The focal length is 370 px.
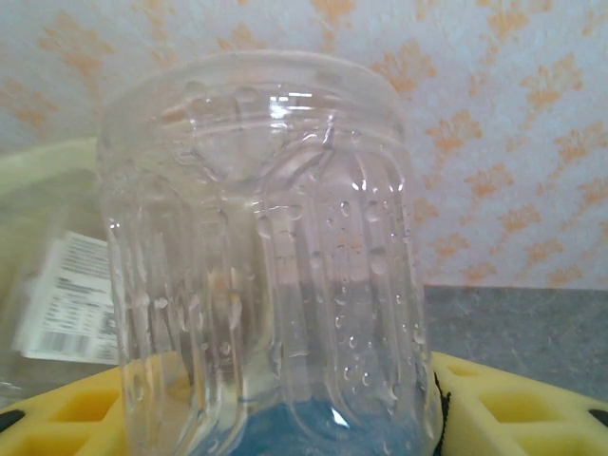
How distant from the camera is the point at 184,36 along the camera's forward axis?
31.1 cm

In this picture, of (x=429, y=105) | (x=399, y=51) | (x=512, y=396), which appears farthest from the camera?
(x=429, y=105)

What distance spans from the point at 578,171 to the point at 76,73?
536 mm

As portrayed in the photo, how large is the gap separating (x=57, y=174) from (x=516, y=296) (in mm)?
648

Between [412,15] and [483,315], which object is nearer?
[412,15]

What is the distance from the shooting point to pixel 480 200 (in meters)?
0.463

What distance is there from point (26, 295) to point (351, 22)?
332 millimetres

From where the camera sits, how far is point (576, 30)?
0.308m

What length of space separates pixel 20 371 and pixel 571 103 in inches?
20.47

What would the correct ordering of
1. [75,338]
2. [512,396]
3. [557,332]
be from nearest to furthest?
1. [512,396]
2. [75,338]
3. [557,332]

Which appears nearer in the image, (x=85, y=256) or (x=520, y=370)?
(x=85, y=256)

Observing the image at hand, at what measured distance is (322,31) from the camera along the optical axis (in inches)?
12.17

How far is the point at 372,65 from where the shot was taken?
1.084 feet

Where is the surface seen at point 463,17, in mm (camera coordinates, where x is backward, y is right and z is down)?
(-300, 133, -172)

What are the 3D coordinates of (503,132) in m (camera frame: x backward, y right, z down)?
(-0.385, 0.212, -0.100)

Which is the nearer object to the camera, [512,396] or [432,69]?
[512,396]

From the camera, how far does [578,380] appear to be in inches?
20.56

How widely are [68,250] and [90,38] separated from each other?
184 mm

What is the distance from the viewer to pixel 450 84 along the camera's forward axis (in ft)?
1.129

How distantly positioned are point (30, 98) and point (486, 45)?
1.381 ft

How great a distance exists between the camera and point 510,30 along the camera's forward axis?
0.308 m

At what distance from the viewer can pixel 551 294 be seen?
0.611 metres

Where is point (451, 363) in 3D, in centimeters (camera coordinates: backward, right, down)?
(-8.1, 3.3, 2.9)
